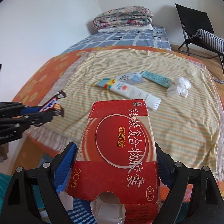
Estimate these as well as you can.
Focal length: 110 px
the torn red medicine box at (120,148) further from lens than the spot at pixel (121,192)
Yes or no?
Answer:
yes
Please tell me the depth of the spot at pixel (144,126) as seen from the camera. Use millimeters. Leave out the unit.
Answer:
111
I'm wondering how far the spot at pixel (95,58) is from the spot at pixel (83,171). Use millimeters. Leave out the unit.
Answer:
493
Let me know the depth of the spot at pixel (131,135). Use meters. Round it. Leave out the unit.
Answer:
0.10
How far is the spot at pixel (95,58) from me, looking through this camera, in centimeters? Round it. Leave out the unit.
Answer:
46
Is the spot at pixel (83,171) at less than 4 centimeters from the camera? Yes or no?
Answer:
no
